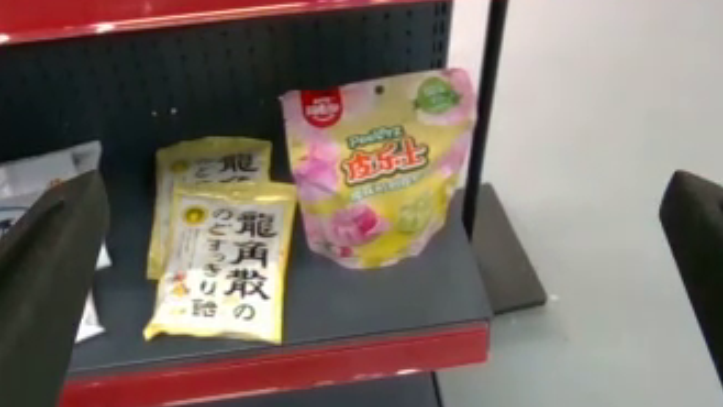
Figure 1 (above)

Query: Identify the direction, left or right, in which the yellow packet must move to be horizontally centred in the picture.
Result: right
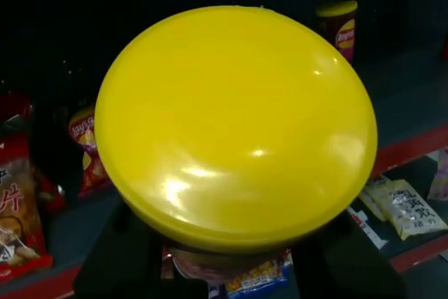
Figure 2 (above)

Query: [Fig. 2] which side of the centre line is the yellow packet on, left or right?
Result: right
